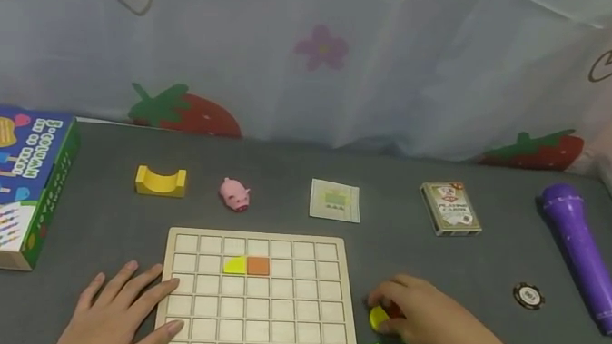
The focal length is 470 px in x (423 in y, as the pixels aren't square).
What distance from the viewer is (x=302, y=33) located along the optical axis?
587 mm

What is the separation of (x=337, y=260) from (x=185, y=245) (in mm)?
190

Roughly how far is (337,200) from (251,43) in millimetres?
253

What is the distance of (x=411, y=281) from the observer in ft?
1.682

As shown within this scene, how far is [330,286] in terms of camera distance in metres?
0.556

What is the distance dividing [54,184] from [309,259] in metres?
0.327

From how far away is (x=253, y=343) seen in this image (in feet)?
1.610

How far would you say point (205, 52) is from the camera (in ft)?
1.926

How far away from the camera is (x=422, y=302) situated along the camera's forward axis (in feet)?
1.549

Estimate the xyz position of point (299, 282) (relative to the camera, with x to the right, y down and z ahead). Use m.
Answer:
(-0.007, 0.148, 0.553)

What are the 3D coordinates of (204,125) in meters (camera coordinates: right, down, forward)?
(-0.149, -0.075, 0.688)

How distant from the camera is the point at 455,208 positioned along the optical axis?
2.178 feet

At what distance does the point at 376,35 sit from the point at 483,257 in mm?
353

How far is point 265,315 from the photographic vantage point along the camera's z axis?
1.697ft

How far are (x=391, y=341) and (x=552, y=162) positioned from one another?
0.476 meters

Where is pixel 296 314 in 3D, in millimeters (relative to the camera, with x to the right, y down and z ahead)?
(-11, 183, 524)

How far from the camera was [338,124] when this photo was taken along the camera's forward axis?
2.358 feet

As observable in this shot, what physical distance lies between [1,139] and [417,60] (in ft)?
1.741
